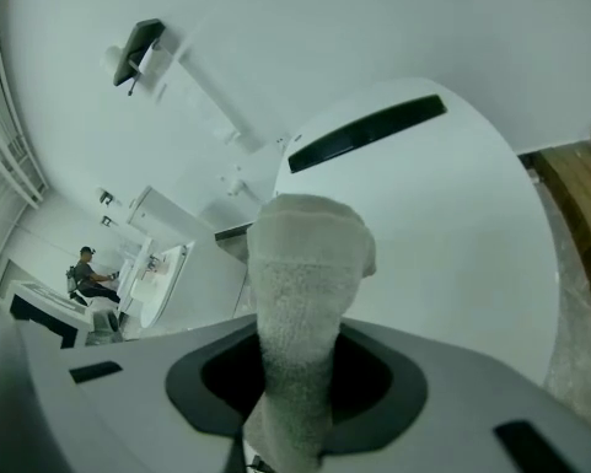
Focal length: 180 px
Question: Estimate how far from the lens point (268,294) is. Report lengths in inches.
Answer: ~3.0 inches

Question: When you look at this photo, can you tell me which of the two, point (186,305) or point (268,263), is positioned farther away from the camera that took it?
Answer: point (186,305)

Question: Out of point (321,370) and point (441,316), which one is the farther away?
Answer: point (441,316)

